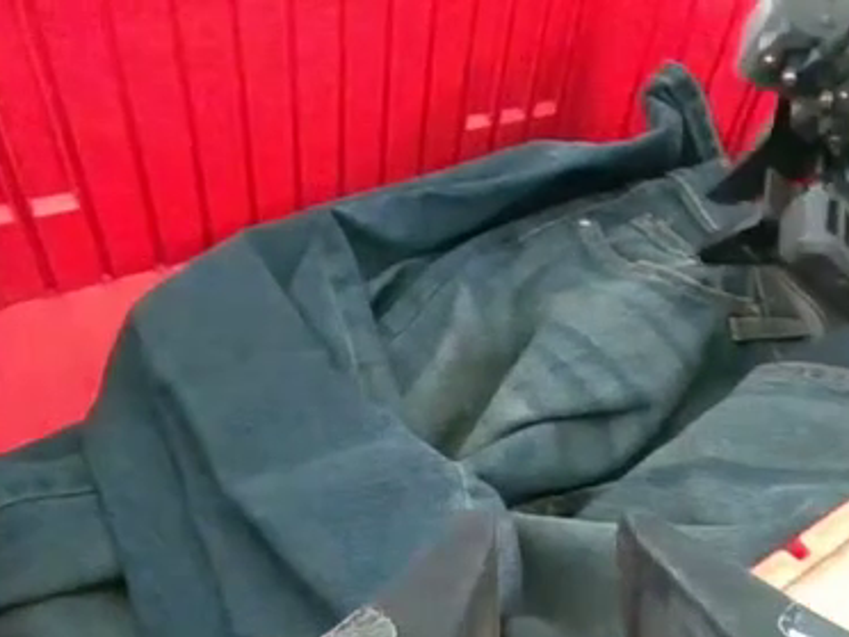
Compared with the jaws, the cloth seen at (x=464, y=343) is off to the left.
Counting only the direction the gripper points, the cloth seen at (x=464, y=343) is ahead of the jaw tips by 29.0 cm.
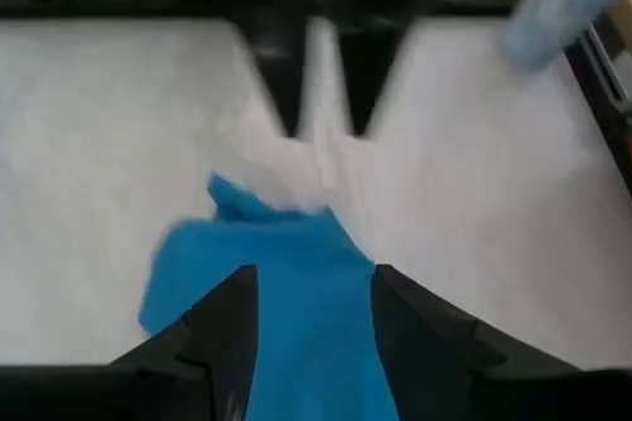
Compared with the jaws, the small teal garment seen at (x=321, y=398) is off to the right.
Counting only the direction the gripper points, the small teal garment is ahead of the jaw tips by 11.1 cm.
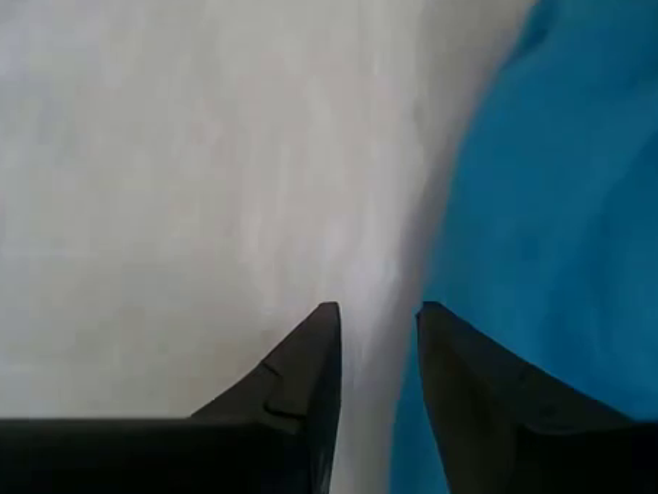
Compared with the jaws, the teal garment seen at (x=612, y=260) is off to the right.
Counting only the direction the gripper points, the teal garment is ahead of the jaw tips by 5.8 cm.
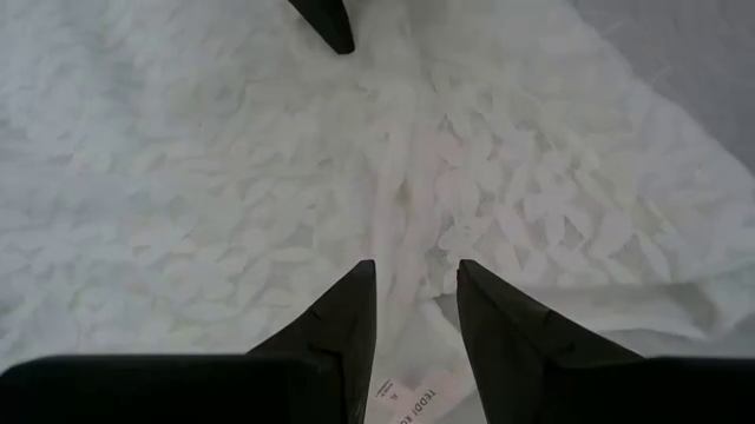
Compared with the jaws, the soft white lacy-textured garment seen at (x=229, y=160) is off to the left.
Counting only the direction the gripper points, the soft white lacy-textured garment is ahead of the jaw tips by 11.2 cm.
